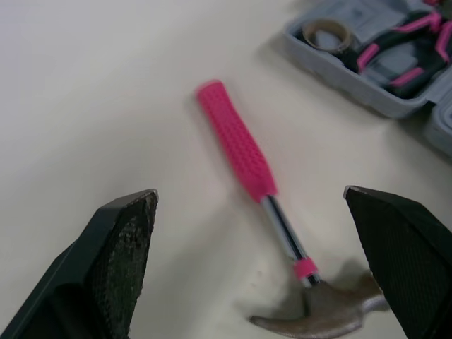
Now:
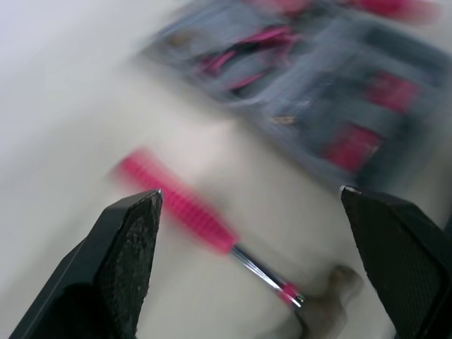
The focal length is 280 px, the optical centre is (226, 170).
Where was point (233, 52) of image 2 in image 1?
[375, 46]
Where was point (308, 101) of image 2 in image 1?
out of view
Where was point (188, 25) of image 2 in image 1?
[317, 18]
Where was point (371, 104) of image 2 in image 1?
out of view
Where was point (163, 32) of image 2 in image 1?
[289, 26]
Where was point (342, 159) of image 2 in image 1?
out of view
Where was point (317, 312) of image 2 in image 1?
moved
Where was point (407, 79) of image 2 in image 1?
out of view
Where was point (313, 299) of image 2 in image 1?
moved
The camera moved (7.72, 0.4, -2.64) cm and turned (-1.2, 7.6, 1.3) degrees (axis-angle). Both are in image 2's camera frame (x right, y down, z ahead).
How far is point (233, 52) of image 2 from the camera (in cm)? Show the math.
Match in image 1: (375, 46)
Lens distortion: small
Without the rotation = (375, 46) rotated by (1.2, -7.6, -1.3) degrees = (329, 44)
Disparity in x = 329 - 233 = 96 px
Pixels from centre = 329 - 226 = 103 px
Depth = (focal length * move right - pixels from centre * move ahead) / disparity = (280 * 7.72 - 103 * (-2.64)) / 96 = (2161.6 - (-271.92)) / 96 = 2433.52 / 96 = 25.3 cm
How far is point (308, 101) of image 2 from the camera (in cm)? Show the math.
Match in image 1: out of view, so can't triangulate
Depth by eye: about 23.0 cm
